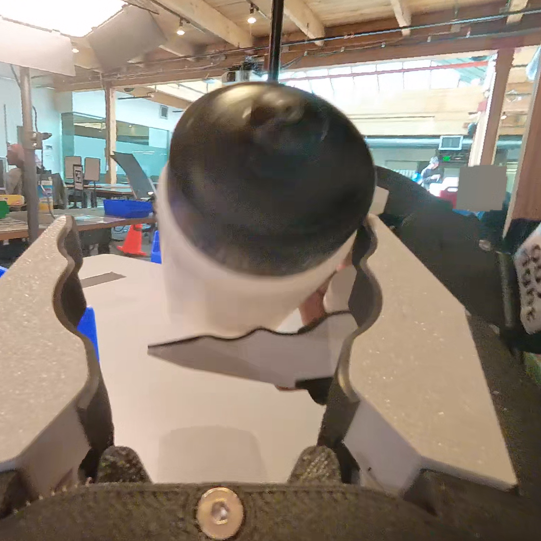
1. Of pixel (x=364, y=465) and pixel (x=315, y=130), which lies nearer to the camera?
Looks like pixel (x=364, y=465).
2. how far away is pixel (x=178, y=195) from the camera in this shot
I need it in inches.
I'd estimate 4.4 inches.
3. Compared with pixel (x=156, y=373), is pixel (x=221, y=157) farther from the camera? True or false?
false
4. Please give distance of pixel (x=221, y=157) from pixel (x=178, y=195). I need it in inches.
Roughly 0.7 inches.
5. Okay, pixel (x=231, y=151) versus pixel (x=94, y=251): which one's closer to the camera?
Pixel (x=231, y=151) is the nearer one.
